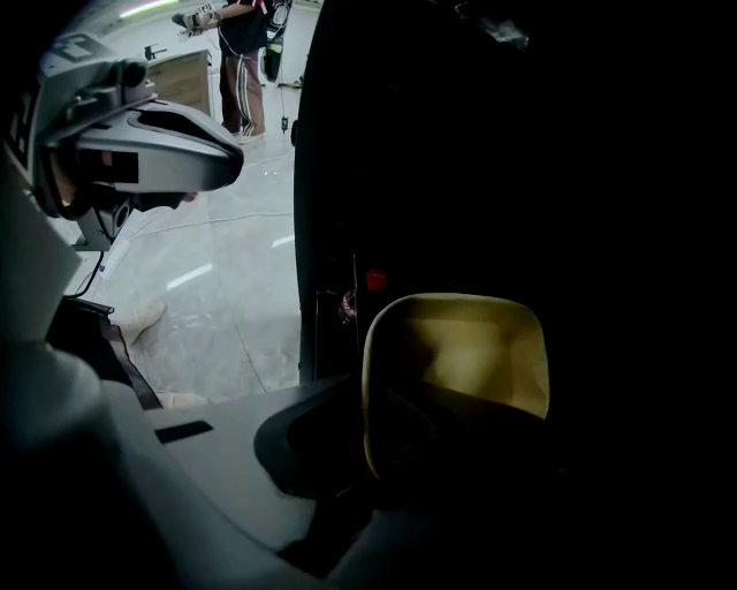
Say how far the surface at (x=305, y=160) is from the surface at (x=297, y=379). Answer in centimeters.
57.8
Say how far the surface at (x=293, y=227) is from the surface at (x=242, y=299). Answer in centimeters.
38.9
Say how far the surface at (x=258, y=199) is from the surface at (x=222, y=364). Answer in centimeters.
77.6
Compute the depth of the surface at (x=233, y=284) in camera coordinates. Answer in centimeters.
55.3
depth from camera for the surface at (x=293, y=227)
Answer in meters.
0.736
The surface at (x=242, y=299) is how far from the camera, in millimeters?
546
